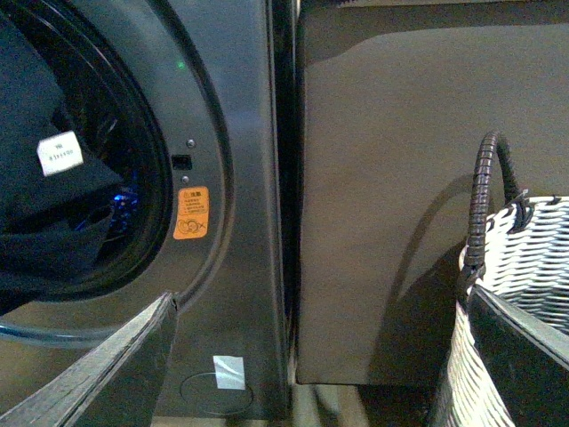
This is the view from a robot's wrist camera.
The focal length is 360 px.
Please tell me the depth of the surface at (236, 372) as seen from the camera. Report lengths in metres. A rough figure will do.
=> Its depth is about 0.45m.
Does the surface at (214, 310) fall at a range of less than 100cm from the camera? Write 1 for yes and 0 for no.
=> 1
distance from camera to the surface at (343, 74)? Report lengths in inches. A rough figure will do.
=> Somewhere near 11in.
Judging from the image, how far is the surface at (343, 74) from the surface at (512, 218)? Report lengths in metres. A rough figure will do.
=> Around 0.17m, point to point.
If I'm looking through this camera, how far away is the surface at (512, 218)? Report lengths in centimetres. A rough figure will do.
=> The surface at (512, 218) sits about 28cm away.
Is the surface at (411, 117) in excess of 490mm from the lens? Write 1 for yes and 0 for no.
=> 0
